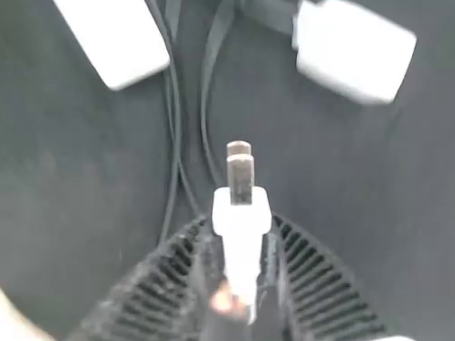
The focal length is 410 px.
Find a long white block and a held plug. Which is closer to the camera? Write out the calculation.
Long white block: pixel (103, 22), depth ≈ 17.1 cm
Held plug: pixel (240, 223), depth ≈ 11.7 cm
Comparison: 11.7 < 17.1
Answer: held plug
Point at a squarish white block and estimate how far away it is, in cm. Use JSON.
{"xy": [354, 49], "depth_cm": 21.0}
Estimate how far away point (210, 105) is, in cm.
20.9
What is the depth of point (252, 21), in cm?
20.8
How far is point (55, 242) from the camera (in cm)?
19.7
